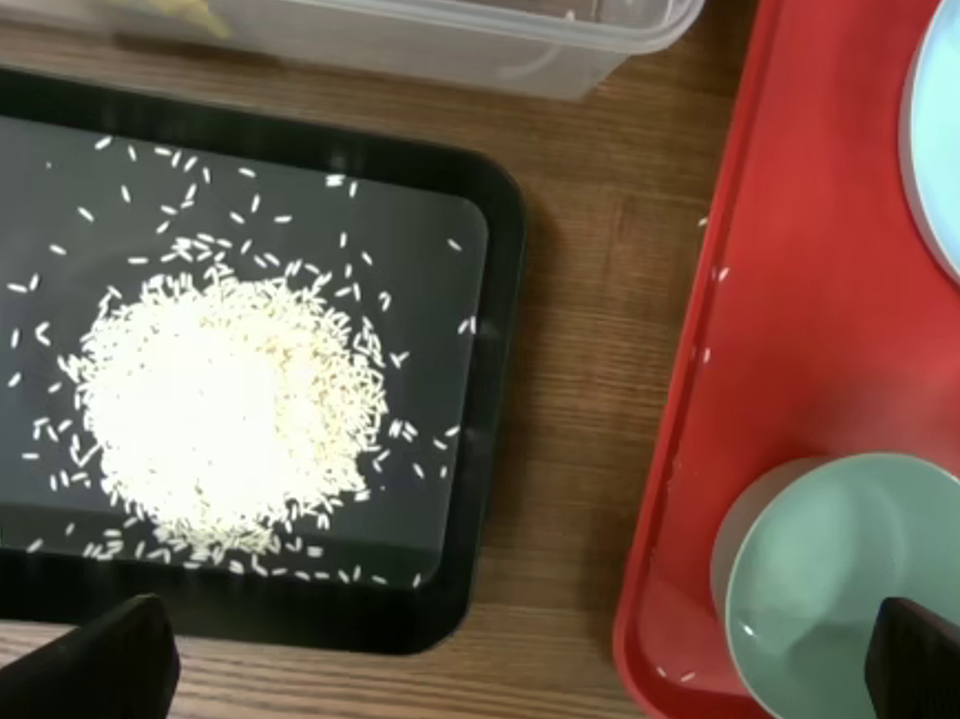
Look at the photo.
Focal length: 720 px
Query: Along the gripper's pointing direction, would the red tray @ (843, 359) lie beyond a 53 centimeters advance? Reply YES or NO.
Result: NO
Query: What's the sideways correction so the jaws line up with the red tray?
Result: Right 14.2 centimeters
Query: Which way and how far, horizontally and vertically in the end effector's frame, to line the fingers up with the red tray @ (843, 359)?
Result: Right 14.2 centimeters and down 6.0 centimeters
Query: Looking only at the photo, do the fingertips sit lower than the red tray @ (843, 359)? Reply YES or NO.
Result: YES
